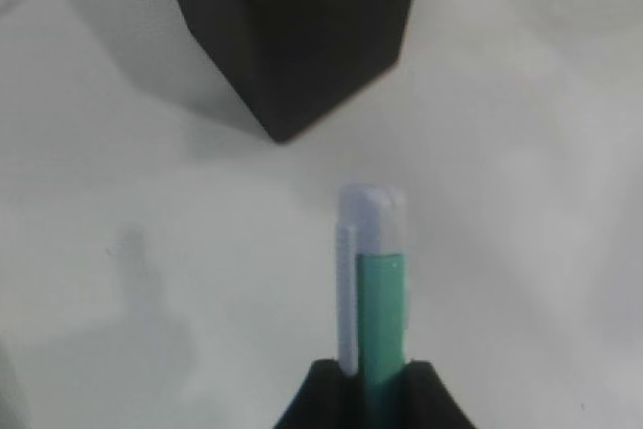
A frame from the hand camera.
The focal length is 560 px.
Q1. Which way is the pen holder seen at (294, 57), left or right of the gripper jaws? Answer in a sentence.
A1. Relative to the end effector, the pen holder seen at (294, 57) falls on the left.

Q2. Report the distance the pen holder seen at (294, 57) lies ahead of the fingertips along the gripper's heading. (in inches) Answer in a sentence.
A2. Ignoring sideways offset, the pen holder seen at (294, 57) is ahead of the fingertips along the gripper's pointing direction by 4.2 in.

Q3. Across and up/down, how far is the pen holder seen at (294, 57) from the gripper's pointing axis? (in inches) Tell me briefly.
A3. The gripper should go 1.1 in left and 2.6 in up.

